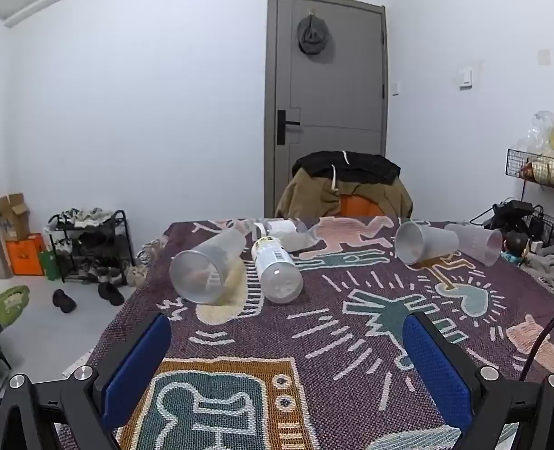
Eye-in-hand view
Let me know the depth of the point at x=280, y=59.
(A) 51 centimeters
(B) 162 centimeters
(C) 91 centimeters
=> B
how far apart the cup @ x=476, y=243 and the white labelled bottle @ x=276, y=271
(A) 46 centimeters
(B) 88 centimeters
=> A
Tell me how far into the scene the cup @ x=476, y=243 sits, measured from the camera.
(A) 50 centimeters
(B) 27 centimeters
(C) 7 centimeters
(D) 14 centimeters
=> A
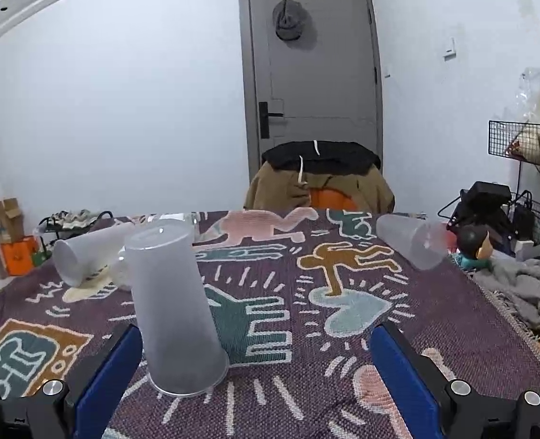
Let me know the depth of the frosted plastic cup @ x=175, y=307.
(A) 22 centimeters
(B) 218 centimeters
(C) 47 centimeters
(D) 102 centimeters
=> A
how far apart the point at x=287, y=203 and the frosted plastic cup @ x=175, y=307
(A) 15 centimeters
(B) 54 centimeters
(C) 103 centimeters
(D) 28 centimeters
=> C
Tell me how far into the scene the point at x=459, y=252 sits, measured from the camera.
(A) 26 centimeters
(B) 46 centimeters
(C) 9 centimeters
(D) 15 centimeters
=> B
